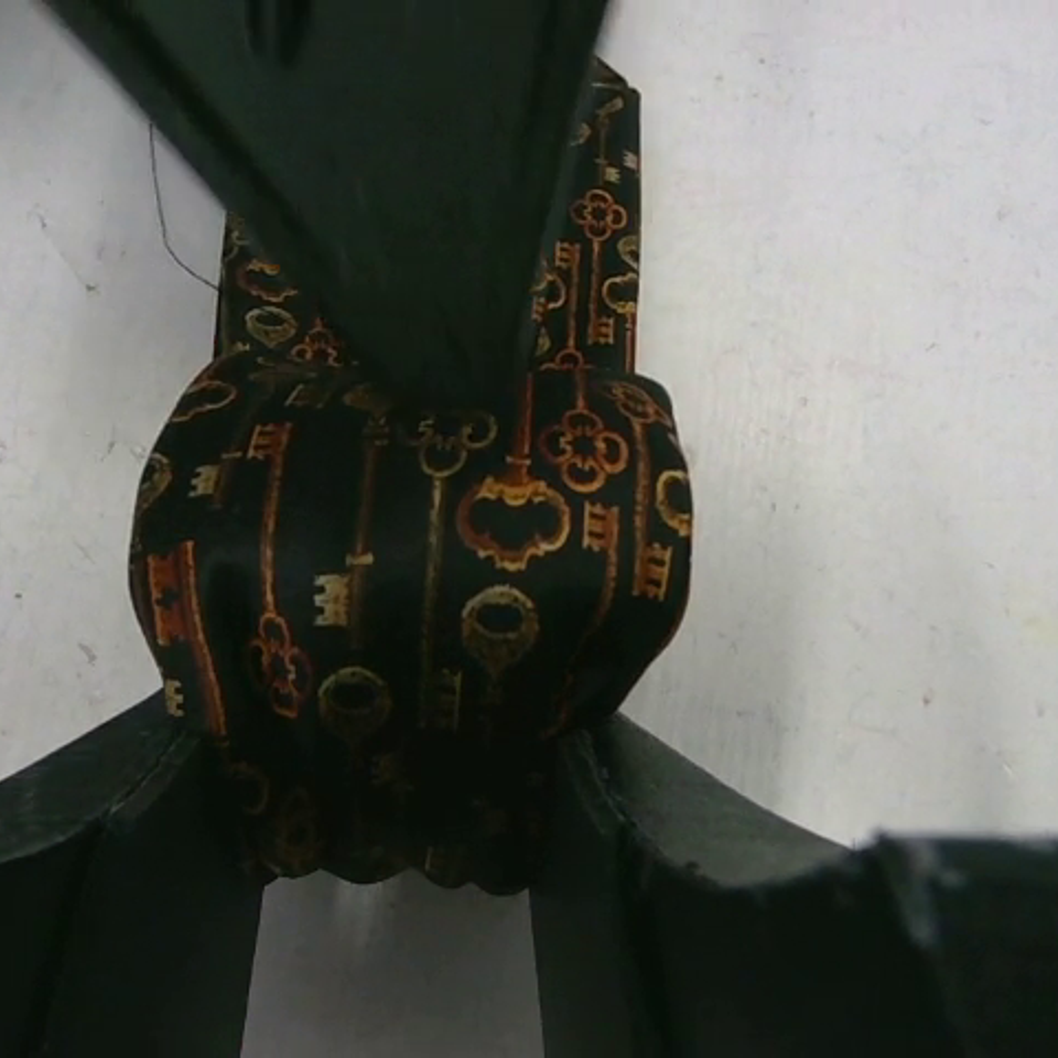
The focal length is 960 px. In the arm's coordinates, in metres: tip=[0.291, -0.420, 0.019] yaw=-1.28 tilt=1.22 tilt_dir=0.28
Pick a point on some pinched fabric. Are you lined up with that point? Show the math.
Pinched fabric: pixel (415, 567)
Spot straight below the gripper: (400, 649)
Error right in the image ≈ 0.004 m
Error up in the image ≈ -0.005 m (measured parallel to the ground, though from here the point appears above the landing spot)
Image right, in the arm's axes = (cos(yaw), sin(yaw)) = (cos(-1.28), sin(-1.28)) = (0.287, -0.958)
Image up, in the arm's axes = (-sin(yaw), cos(yaw)) = (0.958, 0.287)
Move = error right × image right + error up × image up = 0.004 × (0.287, -0.958) + (-0.005) × (0.958, 0.287) = (-0.004, -0.005) m
Goal = tip + move = (0.291, -0.420) + (-0.004, -0.005) = (0.287, -0.425) m
Distance to move = √((-0.004)² + (-0.005)²) = 0.006 m
Lined up (within 0.02 m)? 0.006 < 0.02, so yes
